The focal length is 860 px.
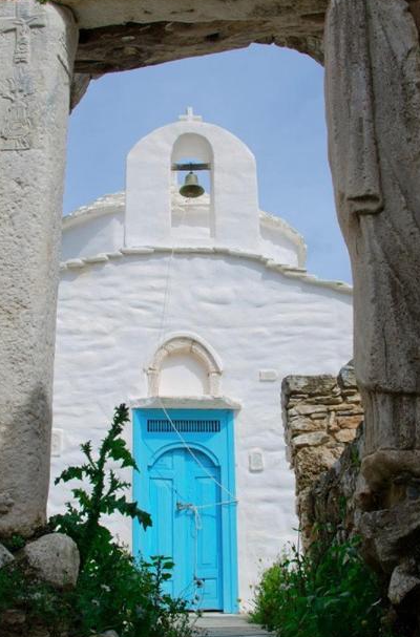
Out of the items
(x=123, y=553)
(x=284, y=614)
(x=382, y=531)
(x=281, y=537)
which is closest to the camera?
(x=382, y=531)

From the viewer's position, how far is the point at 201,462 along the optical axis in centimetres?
998

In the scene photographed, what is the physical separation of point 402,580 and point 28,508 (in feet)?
4.11

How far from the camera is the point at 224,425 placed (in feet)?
33.5

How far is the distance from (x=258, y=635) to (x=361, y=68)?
3055 millimetres

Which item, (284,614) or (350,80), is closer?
(350,80)

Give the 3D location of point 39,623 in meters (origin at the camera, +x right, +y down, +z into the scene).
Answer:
(-0.47, 0.84, 2.35)

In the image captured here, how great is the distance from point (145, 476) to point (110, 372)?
1.37m

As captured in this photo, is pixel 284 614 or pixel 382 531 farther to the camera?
pixel 284 614

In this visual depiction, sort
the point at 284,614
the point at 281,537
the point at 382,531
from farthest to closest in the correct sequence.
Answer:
the point at 281,537
the point at 284,614
the point at 382,531

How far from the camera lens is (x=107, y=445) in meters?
2.93

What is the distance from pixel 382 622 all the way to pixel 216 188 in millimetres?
9639

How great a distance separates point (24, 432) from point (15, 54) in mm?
1559

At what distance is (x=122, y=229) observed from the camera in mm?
13813

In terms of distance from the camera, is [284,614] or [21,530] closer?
[21,530]

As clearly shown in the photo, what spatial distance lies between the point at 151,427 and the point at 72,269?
231 cm

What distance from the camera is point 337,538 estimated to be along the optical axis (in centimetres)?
453

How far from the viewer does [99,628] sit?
8.22 feet

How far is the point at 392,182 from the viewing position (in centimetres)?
311

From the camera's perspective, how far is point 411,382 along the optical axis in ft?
9.29

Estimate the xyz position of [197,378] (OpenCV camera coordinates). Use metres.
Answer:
(-0.15, 0.74, 10.58)

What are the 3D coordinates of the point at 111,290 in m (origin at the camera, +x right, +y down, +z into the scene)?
(-1.24, -0.36, 10.88)

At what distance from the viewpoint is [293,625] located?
370 cm
